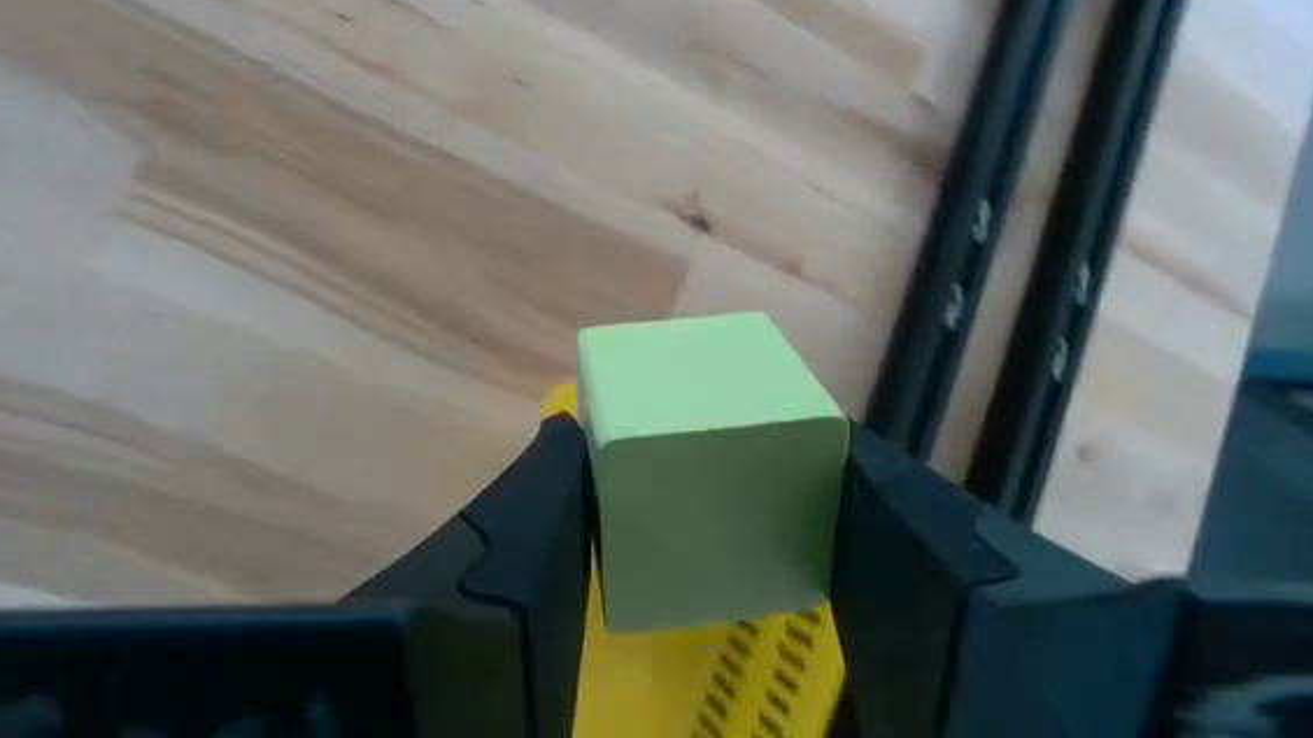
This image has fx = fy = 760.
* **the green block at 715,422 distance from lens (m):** 0.085
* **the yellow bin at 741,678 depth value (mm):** 254
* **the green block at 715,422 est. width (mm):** 30
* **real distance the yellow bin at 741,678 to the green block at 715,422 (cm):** 20.3
